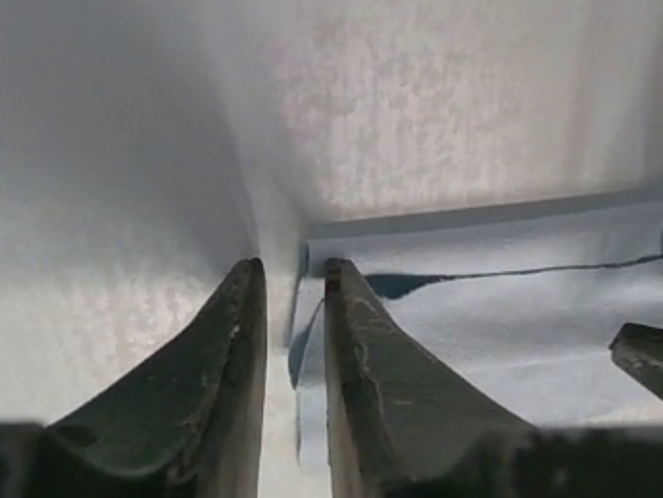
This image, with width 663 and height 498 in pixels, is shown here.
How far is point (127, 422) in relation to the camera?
78mm

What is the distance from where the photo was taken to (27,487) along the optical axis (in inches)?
1.37

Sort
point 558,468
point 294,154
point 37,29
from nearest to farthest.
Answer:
point 558,468 < point 37,29 < point 294,154

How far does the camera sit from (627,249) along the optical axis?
0.584 ft

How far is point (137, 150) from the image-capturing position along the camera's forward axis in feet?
0.423

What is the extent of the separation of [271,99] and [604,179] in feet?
0.237

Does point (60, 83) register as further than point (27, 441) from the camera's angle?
Yes

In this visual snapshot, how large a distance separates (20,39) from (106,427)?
0.062 metres

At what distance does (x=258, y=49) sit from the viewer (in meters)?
0.124

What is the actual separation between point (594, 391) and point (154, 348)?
10.9cm

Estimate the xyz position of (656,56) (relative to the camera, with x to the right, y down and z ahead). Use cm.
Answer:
(5.8, -3.5, 14.8)

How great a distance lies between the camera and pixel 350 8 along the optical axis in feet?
0.408

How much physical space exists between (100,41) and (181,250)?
0.137 ft

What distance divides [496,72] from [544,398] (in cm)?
9.3

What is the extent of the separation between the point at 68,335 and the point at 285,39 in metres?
0.067

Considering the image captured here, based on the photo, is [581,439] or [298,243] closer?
[581,439]

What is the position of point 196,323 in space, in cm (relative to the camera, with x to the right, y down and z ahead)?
(-1.8, 1.0, 11.1)

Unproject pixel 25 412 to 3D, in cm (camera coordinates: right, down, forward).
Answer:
(-5.8, 3.1, 15.7)

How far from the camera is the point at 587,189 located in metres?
0.164

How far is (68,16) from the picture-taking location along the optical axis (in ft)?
0.368

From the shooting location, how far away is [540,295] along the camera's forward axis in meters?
0.178

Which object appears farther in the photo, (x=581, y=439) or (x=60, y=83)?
(x=60, y=83)

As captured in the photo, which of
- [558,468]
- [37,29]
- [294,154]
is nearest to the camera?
[558,468]
